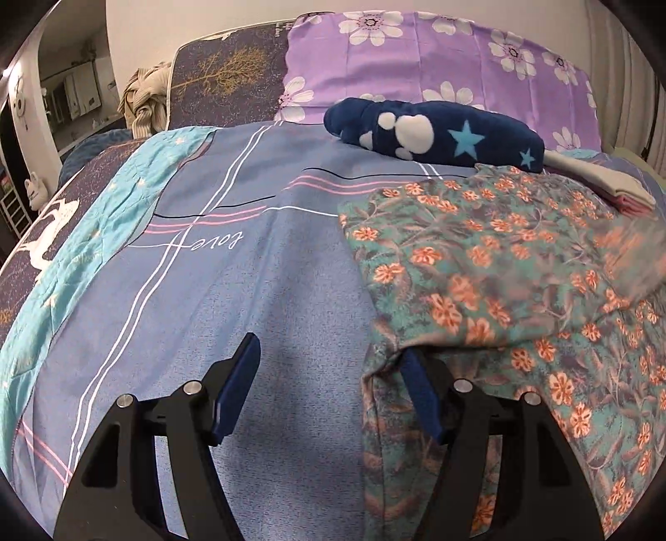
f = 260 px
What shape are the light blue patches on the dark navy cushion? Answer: They are shaped like five-pointed stars.
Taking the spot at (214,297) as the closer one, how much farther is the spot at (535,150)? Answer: 6.8 centimeters
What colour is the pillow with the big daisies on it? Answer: Purple with white flowers
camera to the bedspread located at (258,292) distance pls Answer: 15.9 centimeters
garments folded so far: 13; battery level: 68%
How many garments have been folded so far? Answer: So far, 13 garments have been folded.
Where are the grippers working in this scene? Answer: They are working over a bed covered with patterned bedding.
